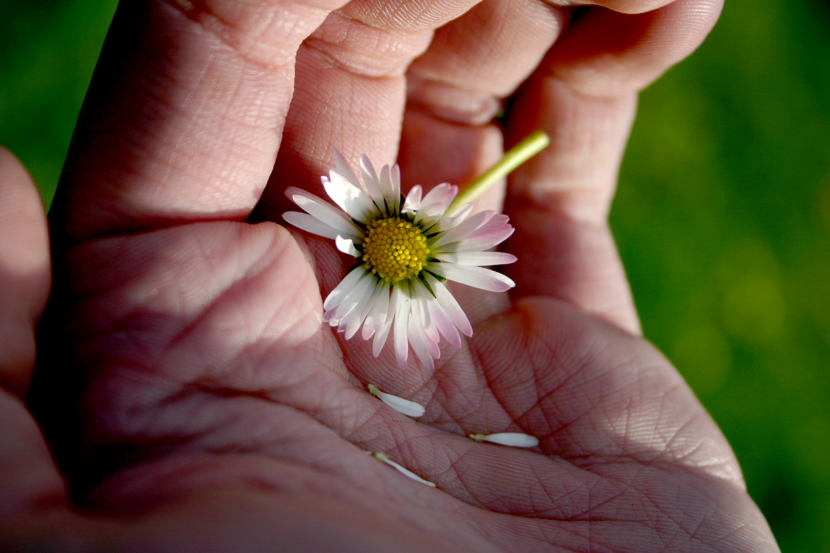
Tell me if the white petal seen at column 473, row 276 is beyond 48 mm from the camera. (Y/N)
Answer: Y
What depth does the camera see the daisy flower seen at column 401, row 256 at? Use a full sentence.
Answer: As far as I can tell, the daisy flower seen at column 401, row 256 is 77 mm from the camera.
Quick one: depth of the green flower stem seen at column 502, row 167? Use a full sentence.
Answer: Measured from the camera, the green flower stem seen at column 502, row 167 is 82 mm away.
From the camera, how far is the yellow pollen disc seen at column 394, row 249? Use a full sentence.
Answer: Along the camera's viewing axis, the yellow pollen disc seen at column 394, row 249 is 77 mm out.
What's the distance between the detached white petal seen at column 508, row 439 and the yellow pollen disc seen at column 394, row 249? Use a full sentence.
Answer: Taking depth into account, the detached white petal seen at column 508, row 439 and the yellow pollen disc seen at column 394, row 249 are 23 mm apart.
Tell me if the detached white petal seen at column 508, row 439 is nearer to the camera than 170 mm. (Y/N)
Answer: Y
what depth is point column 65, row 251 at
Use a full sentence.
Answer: From the lens, point column 65, row 251 is about 65 mm away.
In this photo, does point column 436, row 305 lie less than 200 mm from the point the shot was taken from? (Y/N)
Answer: Y
